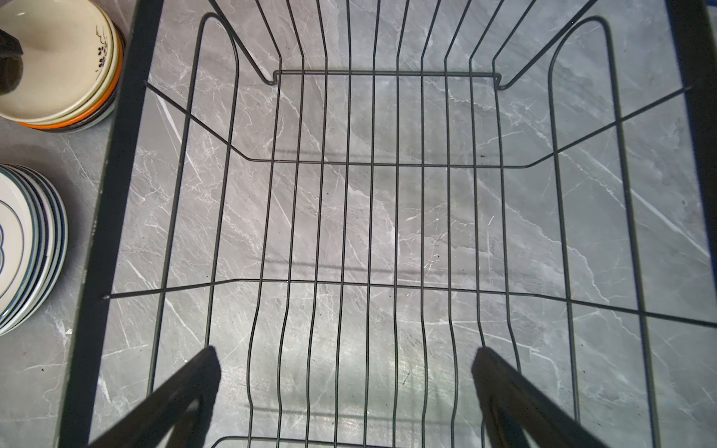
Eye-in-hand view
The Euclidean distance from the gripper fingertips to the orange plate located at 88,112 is 0.393 m.
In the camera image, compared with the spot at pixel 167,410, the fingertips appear higher.
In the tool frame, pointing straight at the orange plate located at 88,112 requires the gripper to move up.
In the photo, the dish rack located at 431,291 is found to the right of the gripper.
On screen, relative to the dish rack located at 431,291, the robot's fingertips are lower.
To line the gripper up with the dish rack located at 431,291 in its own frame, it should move 0.088 m to the right and 0.096 m down.
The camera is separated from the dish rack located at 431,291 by 0.262 m.
